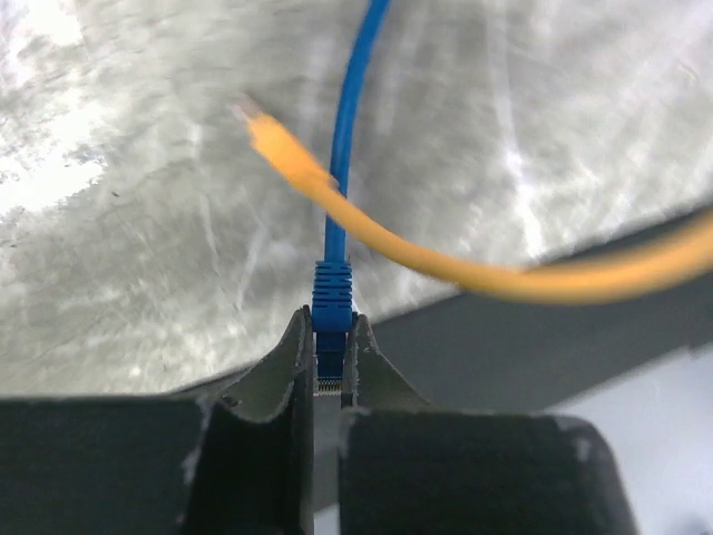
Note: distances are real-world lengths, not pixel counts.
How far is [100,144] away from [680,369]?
37.3cm

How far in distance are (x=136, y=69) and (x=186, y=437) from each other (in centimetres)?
13.0

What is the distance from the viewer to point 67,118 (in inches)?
5.03

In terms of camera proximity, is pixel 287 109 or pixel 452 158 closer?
pixel 287 109

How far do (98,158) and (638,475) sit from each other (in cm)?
46.1

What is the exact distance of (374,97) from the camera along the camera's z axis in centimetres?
15.2

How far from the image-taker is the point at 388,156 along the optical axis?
0.165 meters

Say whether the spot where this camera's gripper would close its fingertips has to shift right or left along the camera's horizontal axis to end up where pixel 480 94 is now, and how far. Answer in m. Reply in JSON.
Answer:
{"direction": "right", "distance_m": 0.053}

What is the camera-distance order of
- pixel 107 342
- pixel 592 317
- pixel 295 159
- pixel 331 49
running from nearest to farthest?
1. pixel 295 159
2. pixel 331 49
3. pixel 107 342
4. pixel 592 317

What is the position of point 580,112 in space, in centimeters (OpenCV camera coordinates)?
(9.5, -6.7, 18.2)

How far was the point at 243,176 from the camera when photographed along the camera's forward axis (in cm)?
15.2

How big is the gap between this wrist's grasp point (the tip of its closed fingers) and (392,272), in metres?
0.051

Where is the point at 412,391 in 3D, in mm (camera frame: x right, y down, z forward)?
(11, 23, 84)

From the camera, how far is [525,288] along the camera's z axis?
0.093 m

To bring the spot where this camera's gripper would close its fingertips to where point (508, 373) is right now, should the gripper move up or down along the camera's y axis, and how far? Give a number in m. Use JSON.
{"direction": "down", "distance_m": 0.042}

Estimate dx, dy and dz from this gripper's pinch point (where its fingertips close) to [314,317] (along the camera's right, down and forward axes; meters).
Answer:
(-0.006, -0.004, -0.018)

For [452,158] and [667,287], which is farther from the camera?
[667,287]

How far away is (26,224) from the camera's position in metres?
0.138

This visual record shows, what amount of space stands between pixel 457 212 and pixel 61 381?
17.4 cm

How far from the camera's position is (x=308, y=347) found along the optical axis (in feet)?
0.357

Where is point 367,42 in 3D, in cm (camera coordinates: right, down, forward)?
(0.4, -7.2, 13.8)

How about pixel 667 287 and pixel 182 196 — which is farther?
pixel 667 287

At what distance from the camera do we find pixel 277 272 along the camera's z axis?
0.573 feet

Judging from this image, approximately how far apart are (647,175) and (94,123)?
23.6 centimetres

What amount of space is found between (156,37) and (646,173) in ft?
0.716

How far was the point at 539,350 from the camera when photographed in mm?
247

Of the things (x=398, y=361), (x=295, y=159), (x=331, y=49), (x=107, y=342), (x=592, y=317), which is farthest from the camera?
(x=592, y=317)
